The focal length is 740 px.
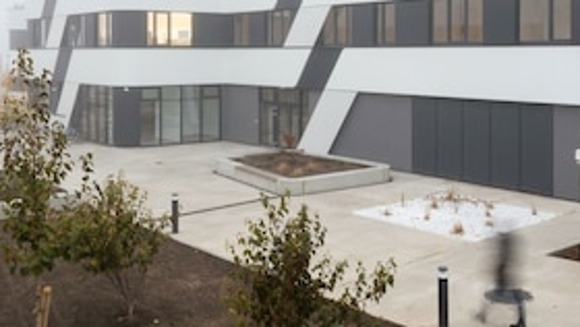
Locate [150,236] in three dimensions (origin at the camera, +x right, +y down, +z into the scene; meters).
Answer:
(-2.36, 1.23, 12.65)

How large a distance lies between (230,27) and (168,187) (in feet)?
47.3

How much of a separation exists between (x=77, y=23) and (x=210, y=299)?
28.9 metres

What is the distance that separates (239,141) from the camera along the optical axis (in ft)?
126

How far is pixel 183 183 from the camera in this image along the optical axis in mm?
26717

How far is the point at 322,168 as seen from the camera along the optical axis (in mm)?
27158

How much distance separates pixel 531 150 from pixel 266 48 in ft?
51.3

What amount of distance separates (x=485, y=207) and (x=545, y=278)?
6508 millimetres

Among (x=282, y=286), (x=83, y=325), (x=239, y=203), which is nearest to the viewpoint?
(x=282, y=286)

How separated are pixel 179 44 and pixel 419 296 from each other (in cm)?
2577

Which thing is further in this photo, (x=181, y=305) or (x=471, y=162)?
(x=471, y=162)

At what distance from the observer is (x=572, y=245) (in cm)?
1758

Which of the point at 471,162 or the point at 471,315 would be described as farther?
the point at 471,162

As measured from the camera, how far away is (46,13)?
43.6 metres

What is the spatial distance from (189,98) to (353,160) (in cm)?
1160

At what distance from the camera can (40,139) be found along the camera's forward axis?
12.0 metres

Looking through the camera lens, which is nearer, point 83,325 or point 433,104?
point 83,325

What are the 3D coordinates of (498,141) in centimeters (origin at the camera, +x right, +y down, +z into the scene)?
(707, -75, 2472)

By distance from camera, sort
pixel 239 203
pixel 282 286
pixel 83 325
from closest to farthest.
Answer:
pixel 282 286, pixel 83 325, pixel 239 203

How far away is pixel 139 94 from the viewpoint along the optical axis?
119ft

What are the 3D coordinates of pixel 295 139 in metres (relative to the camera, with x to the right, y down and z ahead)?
(0.24, -1.05, 31.87)

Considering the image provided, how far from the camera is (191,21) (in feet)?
122

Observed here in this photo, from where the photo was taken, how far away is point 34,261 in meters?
11.5
